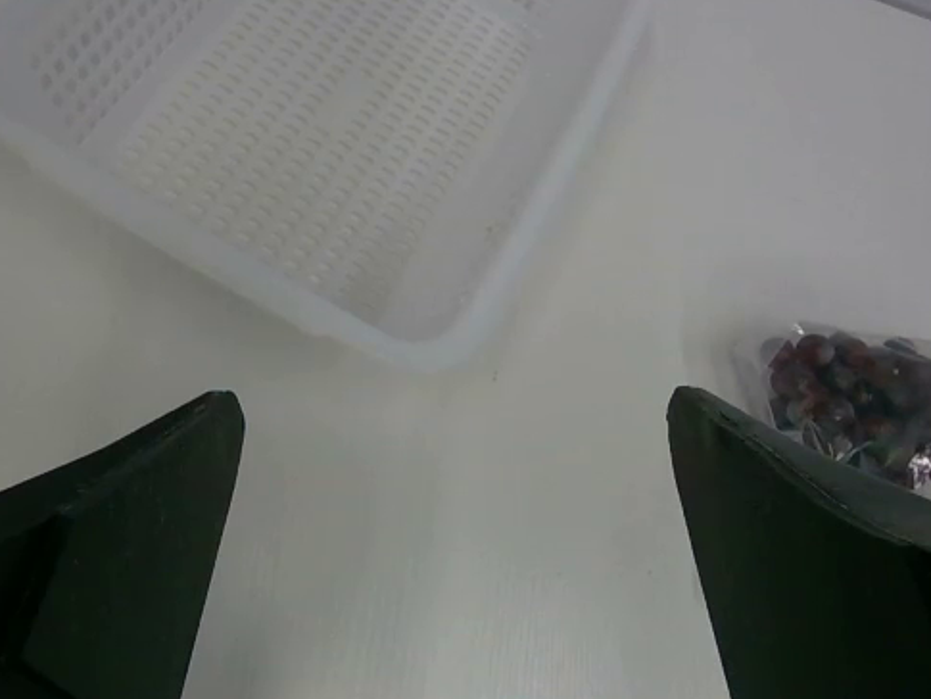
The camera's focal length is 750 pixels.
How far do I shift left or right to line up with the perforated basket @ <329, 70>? 80mm to the left
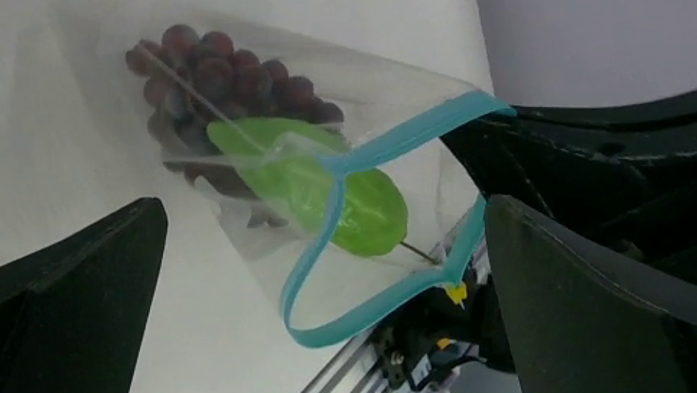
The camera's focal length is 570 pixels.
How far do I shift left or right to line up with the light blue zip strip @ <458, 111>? 58mm to the right
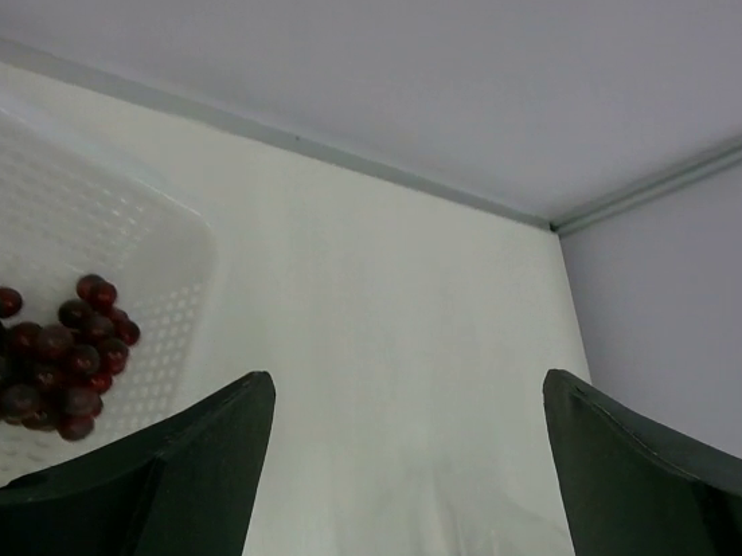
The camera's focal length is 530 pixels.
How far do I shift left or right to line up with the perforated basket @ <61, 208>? 236mm to the left
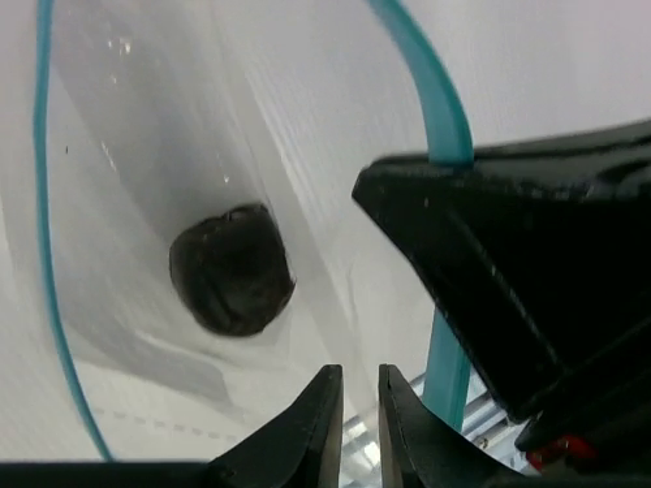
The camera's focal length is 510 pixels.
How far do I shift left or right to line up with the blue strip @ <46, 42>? 134mm to the left
